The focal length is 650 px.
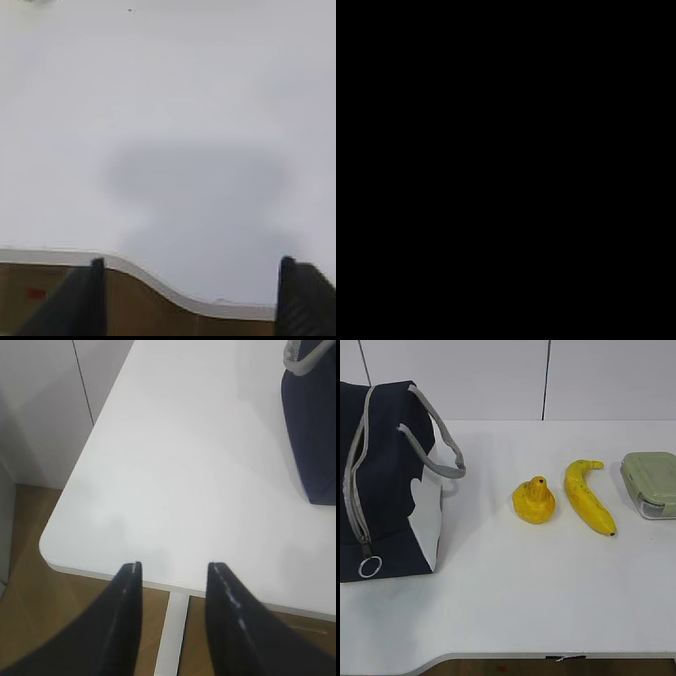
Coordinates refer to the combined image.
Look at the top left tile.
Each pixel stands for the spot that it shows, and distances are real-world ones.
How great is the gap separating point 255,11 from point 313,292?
0.352 m

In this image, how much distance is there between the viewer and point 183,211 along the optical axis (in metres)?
0.351

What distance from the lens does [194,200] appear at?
1.165ft

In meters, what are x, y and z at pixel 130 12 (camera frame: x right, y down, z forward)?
(-0.025, -0.103, 0.437)

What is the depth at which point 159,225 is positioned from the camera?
34.9cm

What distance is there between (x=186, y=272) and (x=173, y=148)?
0.253ft

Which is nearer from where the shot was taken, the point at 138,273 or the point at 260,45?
the point at 138,273

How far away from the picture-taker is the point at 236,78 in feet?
1.312

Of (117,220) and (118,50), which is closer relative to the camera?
(117,220)

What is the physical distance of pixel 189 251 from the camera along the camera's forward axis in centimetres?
33.9

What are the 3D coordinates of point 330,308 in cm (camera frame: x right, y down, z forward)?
(2.4, 2.1, 9.8)

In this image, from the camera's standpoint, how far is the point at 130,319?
4.025 ft

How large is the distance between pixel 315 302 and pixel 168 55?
328mm

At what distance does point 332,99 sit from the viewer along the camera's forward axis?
0.387 m

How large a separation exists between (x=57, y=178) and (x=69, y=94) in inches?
2.38

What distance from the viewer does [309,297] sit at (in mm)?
101

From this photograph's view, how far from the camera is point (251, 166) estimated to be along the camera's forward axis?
364 millimetres

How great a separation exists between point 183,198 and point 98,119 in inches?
2.94

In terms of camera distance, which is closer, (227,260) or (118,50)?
(227,260)

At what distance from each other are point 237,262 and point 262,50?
0.484 ft

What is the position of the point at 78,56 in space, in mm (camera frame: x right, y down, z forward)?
(-56, -70, 417)
